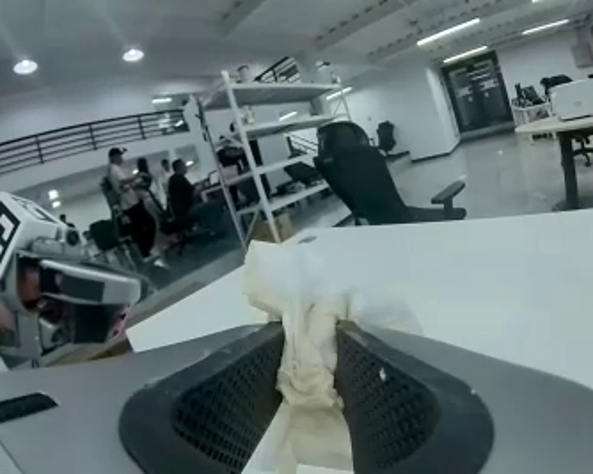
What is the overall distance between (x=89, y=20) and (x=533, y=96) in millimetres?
7074

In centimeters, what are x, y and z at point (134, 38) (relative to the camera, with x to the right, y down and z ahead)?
(-195.2, -224.1, 235.3)

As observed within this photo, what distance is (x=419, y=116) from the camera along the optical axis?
4707mm

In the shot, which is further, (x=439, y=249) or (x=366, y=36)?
(x=366, y=36)

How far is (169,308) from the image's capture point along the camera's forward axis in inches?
23.93

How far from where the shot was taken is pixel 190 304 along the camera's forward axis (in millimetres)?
598

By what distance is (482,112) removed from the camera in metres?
4.597

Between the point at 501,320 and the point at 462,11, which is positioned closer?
the point at 501,320

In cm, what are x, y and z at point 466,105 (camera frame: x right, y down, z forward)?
(369.2, -275.9, 474.3)

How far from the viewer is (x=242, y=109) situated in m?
2.372

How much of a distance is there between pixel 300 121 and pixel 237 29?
1.394 metres

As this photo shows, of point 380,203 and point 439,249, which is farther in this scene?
point 380,203

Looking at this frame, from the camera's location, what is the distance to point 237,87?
222.6cm

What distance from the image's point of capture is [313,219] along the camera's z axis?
137.42 inches

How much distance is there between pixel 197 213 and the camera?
3683 millimetres

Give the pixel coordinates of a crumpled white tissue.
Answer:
(300, 355)

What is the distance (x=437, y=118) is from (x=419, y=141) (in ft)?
1.936

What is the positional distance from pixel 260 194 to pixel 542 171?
3.486 metres
